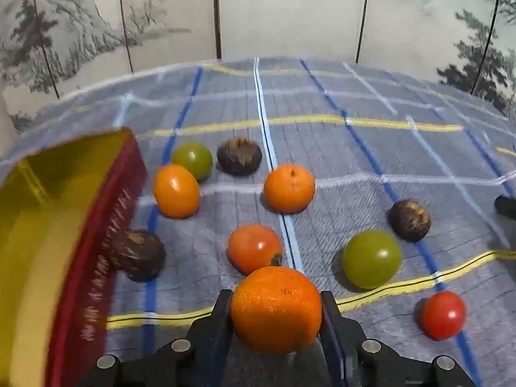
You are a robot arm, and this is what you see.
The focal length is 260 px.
Query: From this photo, how wide is the orange mandarin?
[1] 3.7 centimetres
[2] 8.1 centimetres
[3] 5.5 centimetres
[4] 2.5 centimetres
Result: [1]
Query: Pick the nearer of the persimmon and the orange mandarin.
[1] the persimmon
[2] the orange mandarin
Result: [2]
Query: The red tomato is how far from the camera?
[1] 23.5 centimetres
[2] 11.7 centimetres
Result: [2]
